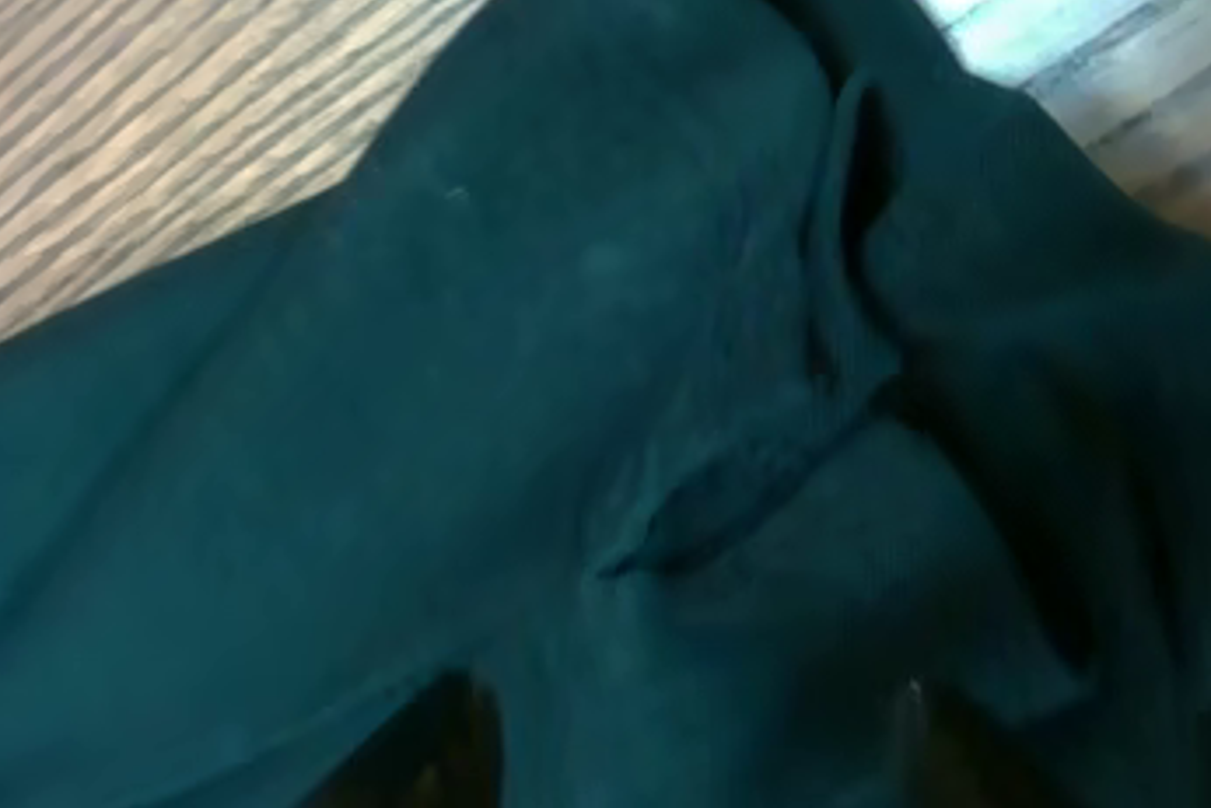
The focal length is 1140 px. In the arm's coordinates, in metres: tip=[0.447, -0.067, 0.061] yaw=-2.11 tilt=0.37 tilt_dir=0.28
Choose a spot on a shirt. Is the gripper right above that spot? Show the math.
Shirt: pixel (631, 358)
Spot straight below the gripper: (815, 505)
Error right in the image: about -0.026 m
Error up in the image: about 0.018 m
Image right, in the arm's axes = (cos(yaw), sin(yaw)) = (cos(-2.11), sin(-2.11)) = (-0.513, -0.858)
Image up, in the arm's axes = (-sin(yaw), cos(yaw)) = (0.858, -0.513)
Move = error right * image right + error up * image up = -0.026 * (-0.513, -0.858) + 0.018 * (0.858, -0.513) = (0.029, 0.013) m
Target = tip + move = (0.447, -0.067) + (0.029, 0.013) = (0.476, -0.054) m
Length of the move = sqrt(0.029^2 + 0.013^2) = 0.032 m
Lined up (within 0.02 m)? 0.032 >= 0.02, so no
